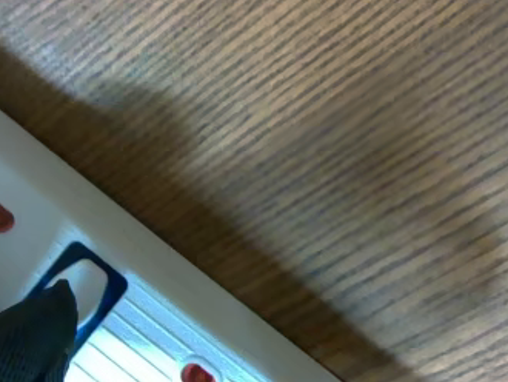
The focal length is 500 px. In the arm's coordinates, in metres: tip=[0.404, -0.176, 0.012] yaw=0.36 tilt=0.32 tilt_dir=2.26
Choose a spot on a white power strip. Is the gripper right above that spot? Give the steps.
White power strip: pixel (177, 324)
Spot straight below the gripper: (325, 268)
Error right in the picture ~ -0.029 m
Error up in the picture ~ -0.007 m
Picture right, in the arm's axes = (cos(yaw), sin(yaw)) = (cos(0.36), sin(0.36)) = (0.936, 0.352)
Picture up, in the arm's axes = (-sin(yaw), cos(yaw)) = (-0.352, 0.936)
Move = error right * picture right + error up * picture up = -0.029 * (0.936, 0.352) + (-0.007) * (-0.352, 0.936) = (-0.025, -0.017) m
Target = tip + move = (0.404, -0.176) + (-0.025, -0.017) = (0.379, -0.193) m
Distance to move = sqrt((-0.025)**2 + (-0.017)**2) = 0.030 m
Lined up (within 0.02 m)? 0.030 >= 0.02, so no
